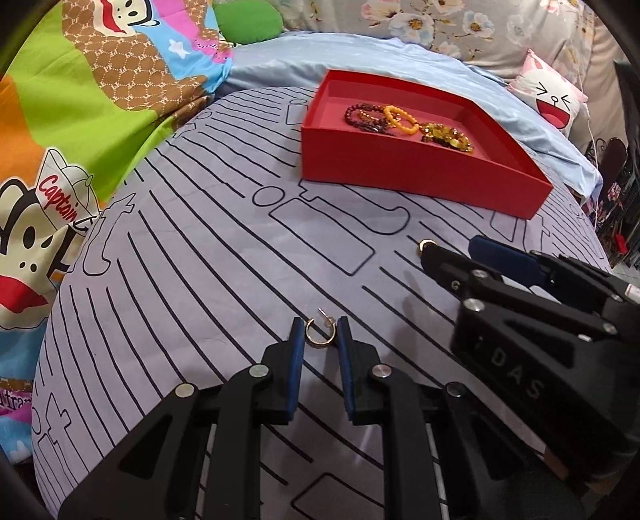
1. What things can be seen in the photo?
Black robot grippers, a small gold hoop, a red box with bracelets, a striped grey cloth, colorful cartoon bedding, a floral fabric and a small cushion with a face.
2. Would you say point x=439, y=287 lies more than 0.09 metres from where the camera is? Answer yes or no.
yes
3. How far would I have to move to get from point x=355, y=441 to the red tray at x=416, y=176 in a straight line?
0.186 metres
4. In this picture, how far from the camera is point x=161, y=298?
0.133 metres
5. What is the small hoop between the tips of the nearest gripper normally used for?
Wearing as jewelry
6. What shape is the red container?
Rectangular
